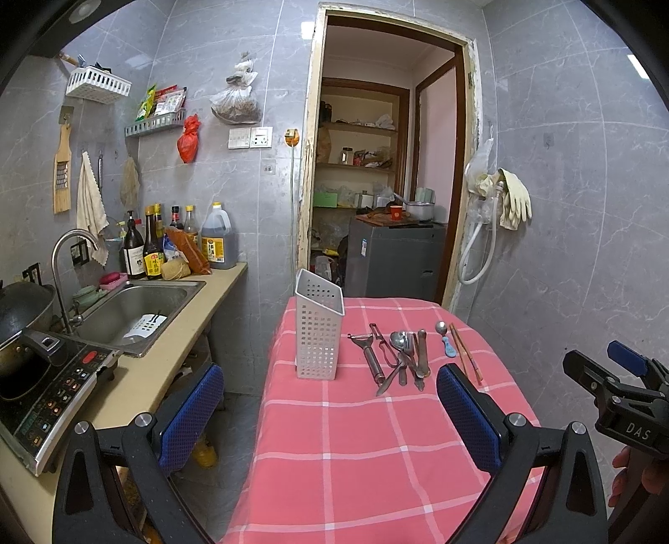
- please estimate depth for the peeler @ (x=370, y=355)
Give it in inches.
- 19.7 in
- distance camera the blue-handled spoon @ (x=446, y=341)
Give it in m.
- 0.545 m
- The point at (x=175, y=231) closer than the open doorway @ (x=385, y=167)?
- yes
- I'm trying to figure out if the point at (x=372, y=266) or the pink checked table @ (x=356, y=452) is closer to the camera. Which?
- the pink checked table @ (x=356, y=452)
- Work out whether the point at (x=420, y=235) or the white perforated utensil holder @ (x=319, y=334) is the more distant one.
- the point at (x=420, y=235)
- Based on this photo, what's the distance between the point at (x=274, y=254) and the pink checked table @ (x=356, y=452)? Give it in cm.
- 83.9 cm
